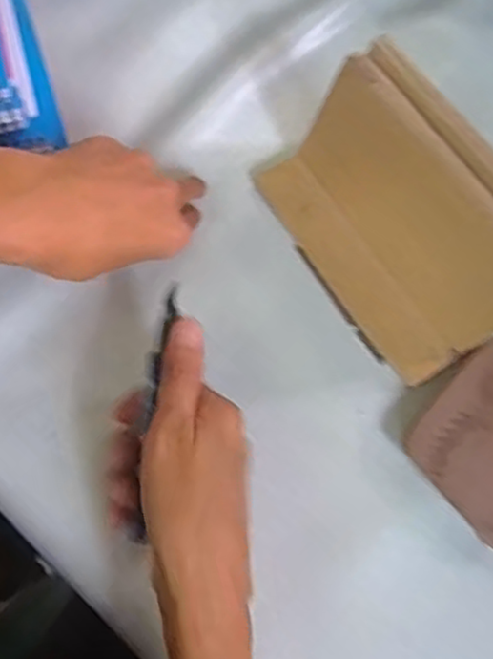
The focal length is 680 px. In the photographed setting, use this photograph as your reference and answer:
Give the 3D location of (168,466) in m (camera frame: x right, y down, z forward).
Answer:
(-0.035, 0.057, 0.301)

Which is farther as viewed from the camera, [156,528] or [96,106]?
[96,106]

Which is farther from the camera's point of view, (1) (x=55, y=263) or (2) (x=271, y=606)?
(2) (x=271, y=606)

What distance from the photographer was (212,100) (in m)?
0.454

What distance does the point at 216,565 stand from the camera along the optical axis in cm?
29.2

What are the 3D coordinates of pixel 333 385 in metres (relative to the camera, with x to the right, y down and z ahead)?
(0.049, 0.031, 0.421)

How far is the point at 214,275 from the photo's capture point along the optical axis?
41.1 centimetres

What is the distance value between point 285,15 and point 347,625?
0.393 meters

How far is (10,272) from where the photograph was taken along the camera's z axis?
38.9 centimetres

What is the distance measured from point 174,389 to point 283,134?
0.735ft

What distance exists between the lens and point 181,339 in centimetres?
32.8

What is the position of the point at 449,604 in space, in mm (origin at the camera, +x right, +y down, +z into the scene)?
(103, 139, 396)

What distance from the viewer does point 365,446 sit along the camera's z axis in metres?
0.415

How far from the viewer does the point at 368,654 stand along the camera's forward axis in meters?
0.384

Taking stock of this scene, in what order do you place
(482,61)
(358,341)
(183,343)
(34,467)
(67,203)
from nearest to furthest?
(67,203), (183,343), (34,467), (358,341), (482,61)

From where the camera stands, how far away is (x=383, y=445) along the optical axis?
0.415m

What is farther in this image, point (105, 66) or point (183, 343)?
point (105, 66)

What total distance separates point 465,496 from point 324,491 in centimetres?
7.3

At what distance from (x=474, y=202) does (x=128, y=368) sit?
0.666 ft

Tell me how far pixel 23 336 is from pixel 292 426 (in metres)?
0.164

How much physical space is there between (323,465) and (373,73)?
21.9cm

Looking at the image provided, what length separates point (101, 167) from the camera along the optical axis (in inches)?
12.22

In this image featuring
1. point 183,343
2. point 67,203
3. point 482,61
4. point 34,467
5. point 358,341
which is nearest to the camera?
point 67,203
